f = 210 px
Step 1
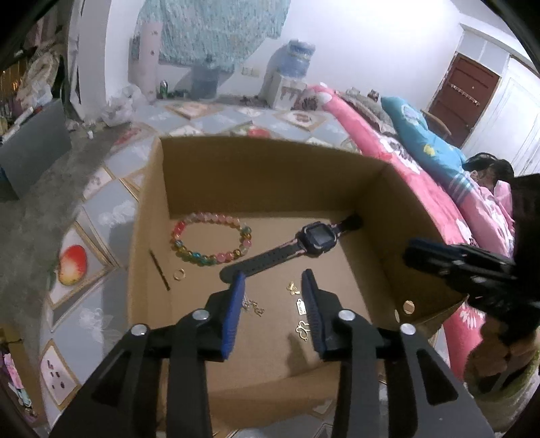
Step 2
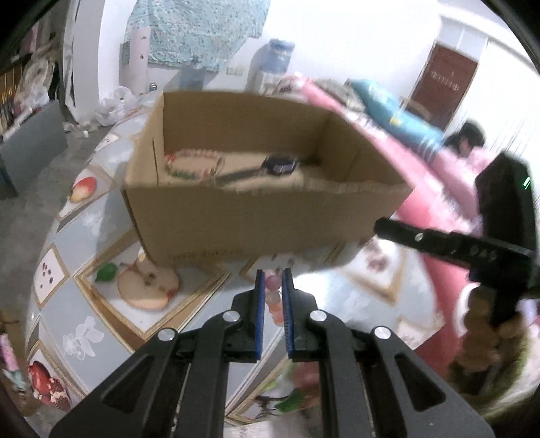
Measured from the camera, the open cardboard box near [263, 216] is 165 mm away.
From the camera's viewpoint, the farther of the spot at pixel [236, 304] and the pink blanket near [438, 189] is the pink blanket near [438, 189].
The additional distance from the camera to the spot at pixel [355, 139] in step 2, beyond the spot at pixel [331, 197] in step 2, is 118 mm.
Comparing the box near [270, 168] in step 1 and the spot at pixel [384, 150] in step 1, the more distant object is the spot at pixel [384, 150] in step 1.
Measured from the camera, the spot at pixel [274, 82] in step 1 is 1626 mm away.
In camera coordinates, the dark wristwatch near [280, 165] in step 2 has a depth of 322 mm.
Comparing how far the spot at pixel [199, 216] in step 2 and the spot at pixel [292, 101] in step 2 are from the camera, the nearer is the spot at pixel [199, 216] in step 2.
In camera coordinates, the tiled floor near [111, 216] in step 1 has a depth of 213 mm.
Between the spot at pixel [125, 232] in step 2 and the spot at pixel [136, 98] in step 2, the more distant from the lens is the spot at pixel [136, 98] in step 2.
